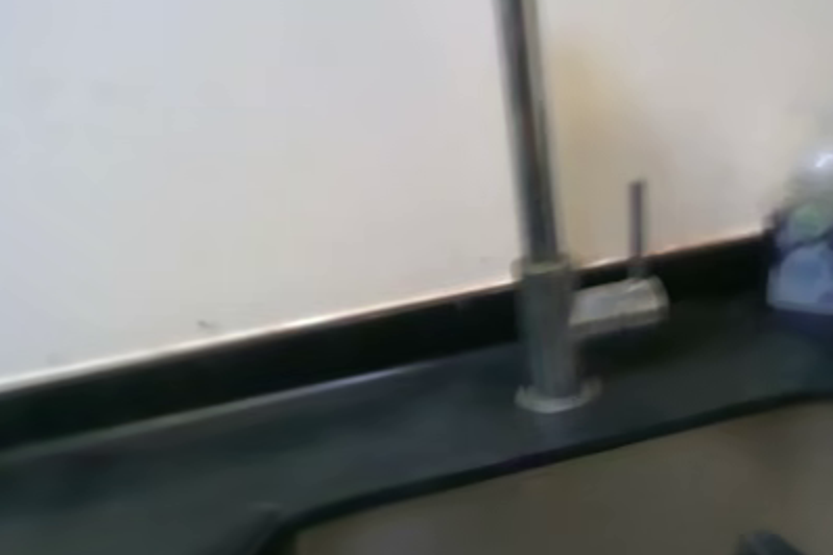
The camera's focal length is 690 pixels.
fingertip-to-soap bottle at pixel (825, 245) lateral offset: 0.20 meters right.
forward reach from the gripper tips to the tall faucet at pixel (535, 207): 0.29 meters.
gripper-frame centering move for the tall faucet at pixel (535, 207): 0.01 meters right; 0.05 meters down.
